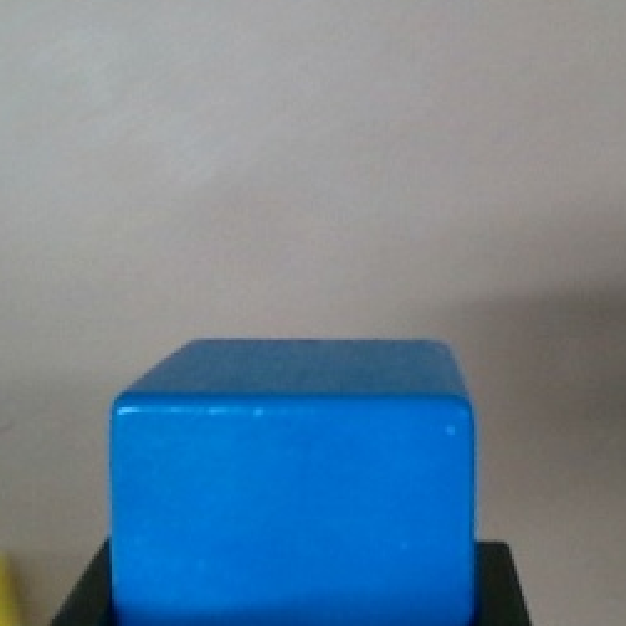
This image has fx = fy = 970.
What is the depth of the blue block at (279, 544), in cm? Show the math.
Physical size ≈ 4.8 cm
Edge pixels: (113, 544), (473, 544)
Size in the image = 473 − 113 = 360 px
Depth = focal length × physical size ÷ size in the image = 970 × 4.8 ÷ 360 = 12.9 cm
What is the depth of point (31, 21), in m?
0.330
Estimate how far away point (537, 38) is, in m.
0.312
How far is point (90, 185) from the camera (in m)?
0.334
